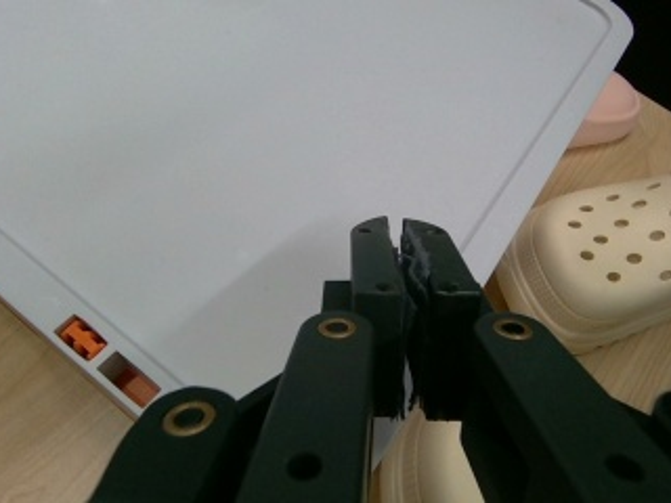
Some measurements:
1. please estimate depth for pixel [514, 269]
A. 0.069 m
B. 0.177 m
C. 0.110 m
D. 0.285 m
D
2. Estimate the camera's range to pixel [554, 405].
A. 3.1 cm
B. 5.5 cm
B
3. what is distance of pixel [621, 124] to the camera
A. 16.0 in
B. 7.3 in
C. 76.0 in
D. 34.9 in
A
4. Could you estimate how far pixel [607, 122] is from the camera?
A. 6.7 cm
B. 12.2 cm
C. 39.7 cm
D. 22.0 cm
C
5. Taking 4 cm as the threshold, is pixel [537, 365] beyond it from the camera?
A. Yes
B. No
A
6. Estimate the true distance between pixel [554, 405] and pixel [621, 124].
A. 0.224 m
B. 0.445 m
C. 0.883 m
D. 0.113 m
B
